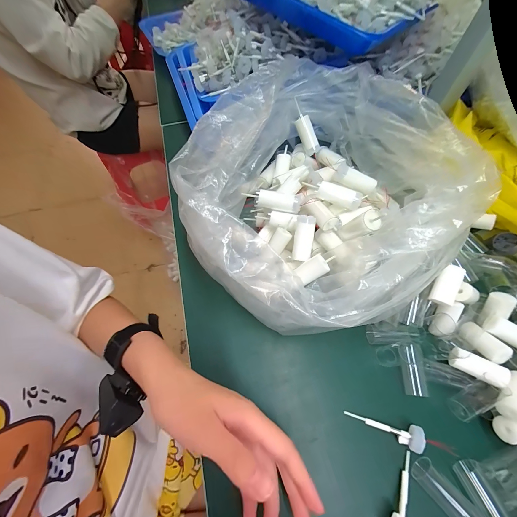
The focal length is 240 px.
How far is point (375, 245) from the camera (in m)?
0.213
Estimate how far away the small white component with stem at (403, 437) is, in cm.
22.1
